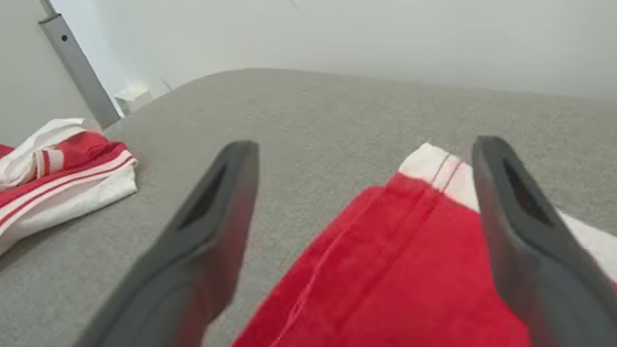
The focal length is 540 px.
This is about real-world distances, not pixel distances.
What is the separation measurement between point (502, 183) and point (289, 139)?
1.044 feet

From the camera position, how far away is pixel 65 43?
107.4 cm

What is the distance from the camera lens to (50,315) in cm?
33.7

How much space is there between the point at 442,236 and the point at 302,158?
131 mm

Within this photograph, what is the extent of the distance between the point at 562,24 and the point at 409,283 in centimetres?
33.5

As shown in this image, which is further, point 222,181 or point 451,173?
point 451,173

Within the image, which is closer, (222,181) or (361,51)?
(222,181)

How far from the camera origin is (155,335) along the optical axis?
75mm

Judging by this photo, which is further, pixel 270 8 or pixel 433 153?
pixel 270 8

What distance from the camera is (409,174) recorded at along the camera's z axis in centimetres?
31.5

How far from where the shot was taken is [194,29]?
89.2 centimetres

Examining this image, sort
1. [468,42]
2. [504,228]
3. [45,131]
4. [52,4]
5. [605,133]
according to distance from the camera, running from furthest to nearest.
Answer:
[52,4], [468,42], [45,131], [605,133], [504,228]

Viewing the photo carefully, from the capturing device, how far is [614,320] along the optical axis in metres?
0.07

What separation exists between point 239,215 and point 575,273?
5.4 centimetres

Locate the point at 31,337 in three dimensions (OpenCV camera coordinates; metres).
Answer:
(-0.149, 0.088, 0.329)

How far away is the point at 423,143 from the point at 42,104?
0.94m

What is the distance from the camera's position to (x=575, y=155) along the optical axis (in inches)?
11.45

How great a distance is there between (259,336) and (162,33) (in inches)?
31.82

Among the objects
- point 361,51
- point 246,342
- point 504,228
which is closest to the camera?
point 504,228

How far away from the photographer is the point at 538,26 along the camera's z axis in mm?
481

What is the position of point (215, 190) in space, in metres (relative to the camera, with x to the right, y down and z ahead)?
(-0.015, 0.003, 0.096)

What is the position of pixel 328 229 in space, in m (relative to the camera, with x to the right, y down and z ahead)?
(0.012, 0.029, 0.296)

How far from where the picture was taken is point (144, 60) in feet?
3.47
